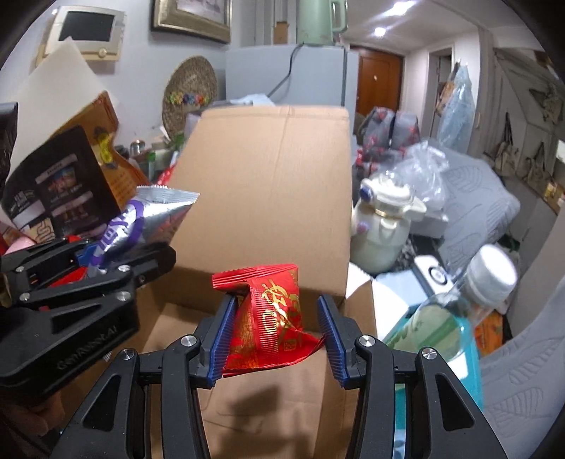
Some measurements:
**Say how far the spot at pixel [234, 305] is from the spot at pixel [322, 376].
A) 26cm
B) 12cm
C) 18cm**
C

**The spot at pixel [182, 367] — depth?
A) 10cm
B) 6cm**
B

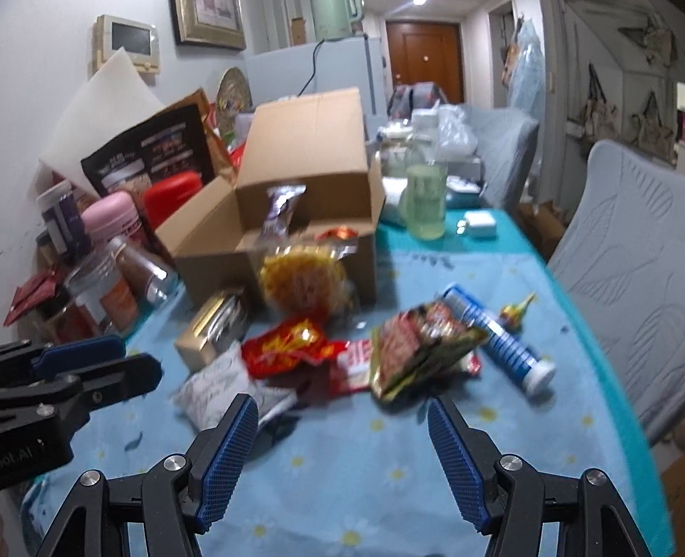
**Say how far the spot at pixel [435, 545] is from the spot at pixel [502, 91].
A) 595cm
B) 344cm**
B

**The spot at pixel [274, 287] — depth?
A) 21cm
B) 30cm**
B

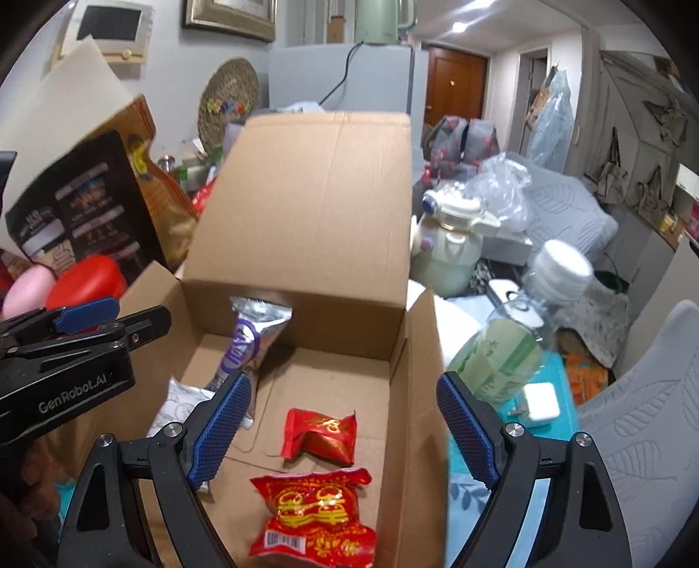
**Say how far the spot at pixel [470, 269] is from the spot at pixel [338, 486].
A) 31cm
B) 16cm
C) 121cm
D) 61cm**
A

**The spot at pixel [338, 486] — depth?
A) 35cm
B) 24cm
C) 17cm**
C

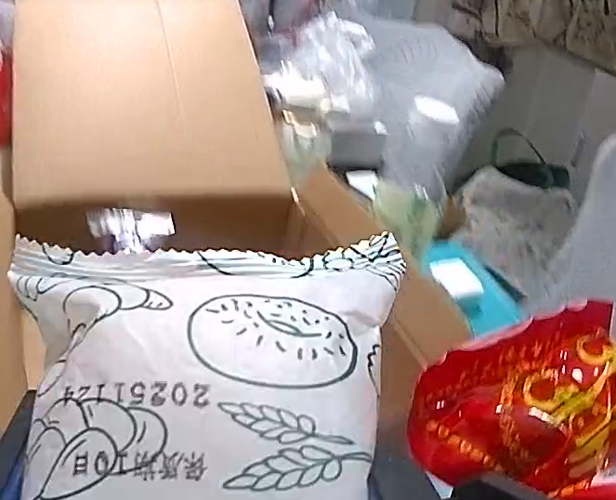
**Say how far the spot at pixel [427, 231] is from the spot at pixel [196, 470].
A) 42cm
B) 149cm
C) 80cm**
A

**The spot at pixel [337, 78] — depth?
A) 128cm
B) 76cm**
B

